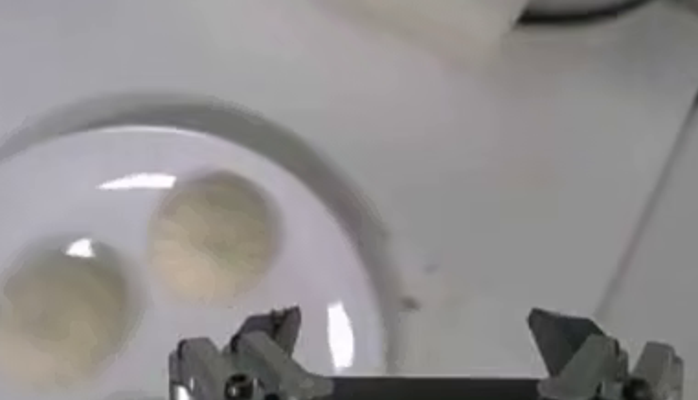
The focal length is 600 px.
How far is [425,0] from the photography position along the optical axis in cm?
25.2

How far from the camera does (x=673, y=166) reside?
494mm

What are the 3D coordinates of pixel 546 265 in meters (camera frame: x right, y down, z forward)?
(0.160, 0.053, 0.479)

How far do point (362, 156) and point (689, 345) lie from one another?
33.4 centimetres

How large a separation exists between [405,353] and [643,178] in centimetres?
24.6

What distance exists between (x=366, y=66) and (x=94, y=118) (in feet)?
0.62

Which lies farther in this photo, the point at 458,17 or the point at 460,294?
the point at 460,294

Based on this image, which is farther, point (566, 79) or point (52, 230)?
point (566, 79)

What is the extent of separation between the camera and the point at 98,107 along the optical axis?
0.41m

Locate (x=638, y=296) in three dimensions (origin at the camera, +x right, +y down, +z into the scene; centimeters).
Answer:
(24.6, 8.2, 49.6)

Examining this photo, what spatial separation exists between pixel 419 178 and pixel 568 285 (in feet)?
0.51

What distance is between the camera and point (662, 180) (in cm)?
49.3

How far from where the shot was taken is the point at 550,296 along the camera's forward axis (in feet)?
1.58

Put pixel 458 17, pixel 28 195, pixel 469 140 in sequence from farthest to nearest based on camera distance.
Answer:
pixel 469 140
pixel 28 195
pixel 458 17

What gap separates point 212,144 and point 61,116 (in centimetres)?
10.1

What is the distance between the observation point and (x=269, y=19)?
42.6cm

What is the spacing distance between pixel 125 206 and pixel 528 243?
300mm

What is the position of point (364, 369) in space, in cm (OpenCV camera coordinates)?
(1.2, 12.4, 44.4)

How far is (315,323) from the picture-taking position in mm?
440

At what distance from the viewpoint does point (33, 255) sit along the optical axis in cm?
40.3

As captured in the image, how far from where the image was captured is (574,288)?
0.48 m

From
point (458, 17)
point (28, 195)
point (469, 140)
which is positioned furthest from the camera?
point (469, 140)
